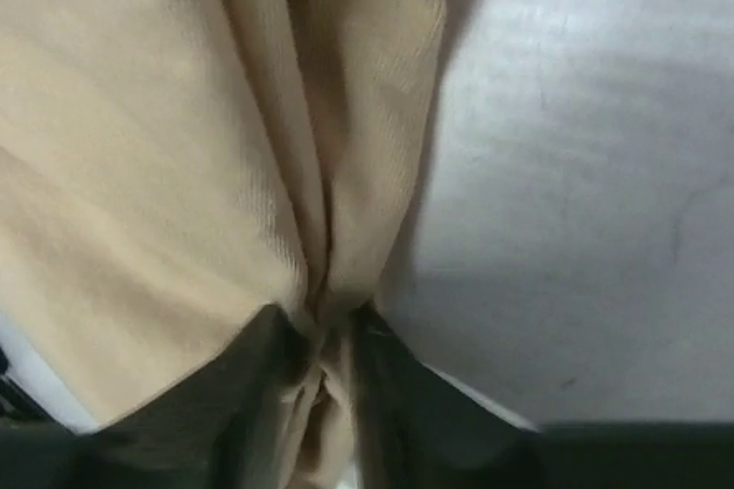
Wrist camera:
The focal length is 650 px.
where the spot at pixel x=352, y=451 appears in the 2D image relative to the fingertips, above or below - below
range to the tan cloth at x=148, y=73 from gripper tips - 7 cm
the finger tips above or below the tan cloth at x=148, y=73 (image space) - below
